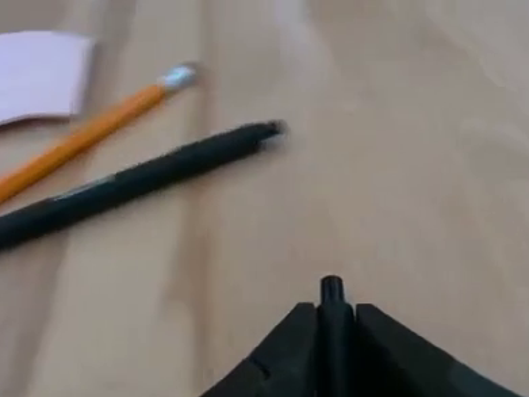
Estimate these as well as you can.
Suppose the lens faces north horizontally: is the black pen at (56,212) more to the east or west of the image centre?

West.

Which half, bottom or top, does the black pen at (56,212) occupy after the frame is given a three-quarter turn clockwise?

Bottom.

